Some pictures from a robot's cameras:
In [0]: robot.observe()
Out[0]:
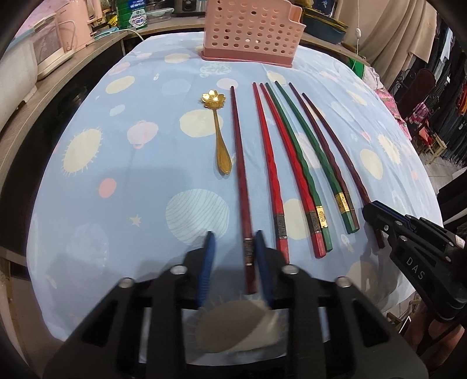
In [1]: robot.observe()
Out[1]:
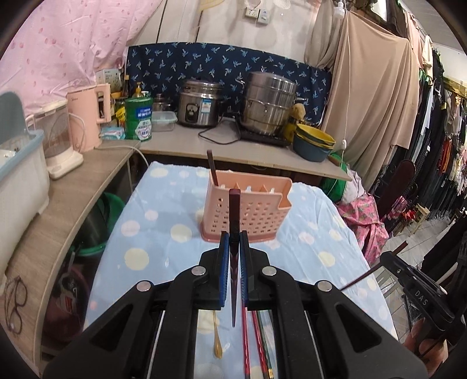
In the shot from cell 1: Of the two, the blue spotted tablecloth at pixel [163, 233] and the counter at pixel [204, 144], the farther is the counter.
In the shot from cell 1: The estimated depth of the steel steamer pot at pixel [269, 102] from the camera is 78.2 centimetres.
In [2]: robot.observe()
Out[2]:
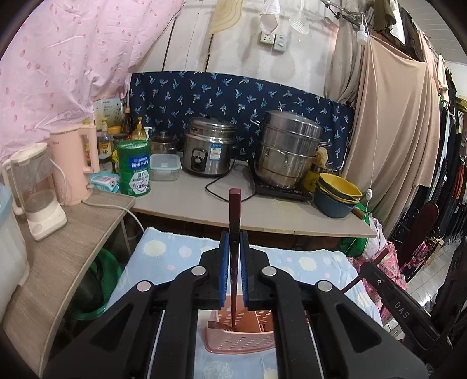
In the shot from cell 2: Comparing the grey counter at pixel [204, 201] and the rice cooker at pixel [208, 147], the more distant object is the rice cooker.
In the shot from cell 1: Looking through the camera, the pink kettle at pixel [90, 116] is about 45.3 centimetres away.
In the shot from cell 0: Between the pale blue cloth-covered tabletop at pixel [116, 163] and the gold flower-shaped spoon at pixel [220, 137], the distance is 10.5 centimetres.
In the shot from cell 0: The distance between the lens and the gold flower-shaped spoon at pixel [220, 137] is 17.0 centimetres.
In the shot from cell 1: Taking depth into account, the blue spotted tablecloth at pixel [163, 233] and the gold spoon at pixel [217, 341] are 25.0 centimetres apart.
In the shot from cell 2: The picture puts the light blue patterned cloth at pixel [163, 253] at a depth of 41.3 centimetres.
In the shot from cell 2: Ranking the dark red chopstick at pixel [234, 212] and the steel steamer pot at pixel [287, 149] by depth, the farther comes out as the steel steamer pot.
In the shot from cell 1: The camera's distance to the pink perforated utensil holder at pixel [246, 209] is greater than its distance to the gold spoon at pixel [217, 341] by 13.1 centimetres.
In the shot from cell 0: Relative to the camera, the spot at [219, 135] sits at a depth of 17.2 centimetres.
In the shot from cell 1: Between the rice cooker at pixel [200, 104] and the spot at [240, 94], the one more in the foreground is the rice cooker at pixel [200, 104].
